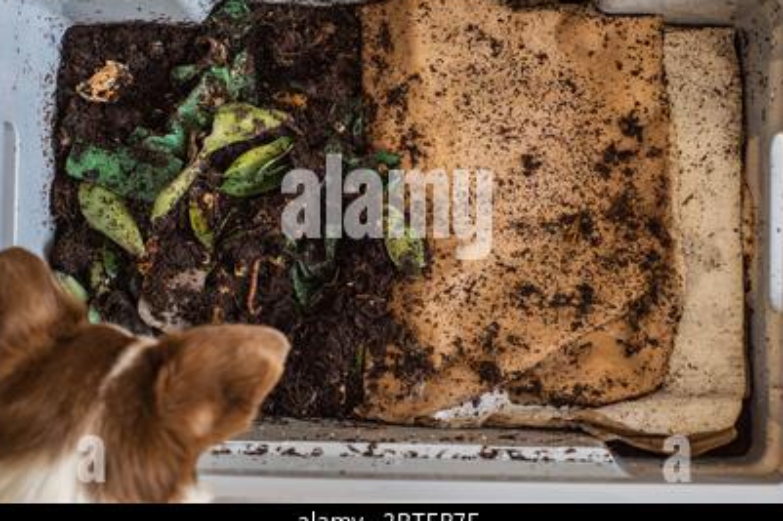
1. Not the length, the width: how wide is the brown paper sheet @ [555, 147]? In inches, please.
Approx. 10.7 inches.
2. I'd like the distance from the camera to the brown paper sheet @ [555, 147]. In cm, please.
Approx. 106.3 centimeters.
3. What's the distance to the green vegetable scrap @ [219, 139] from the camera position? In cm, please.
Approx. 105.3 centimeters.
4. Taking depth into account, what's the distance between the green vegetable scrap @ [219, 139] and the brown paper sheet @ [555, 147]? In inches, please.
Approx. 9.8 inches.
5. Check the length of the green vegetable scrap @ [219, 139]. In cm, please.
Approx. 11.4 centimeters.
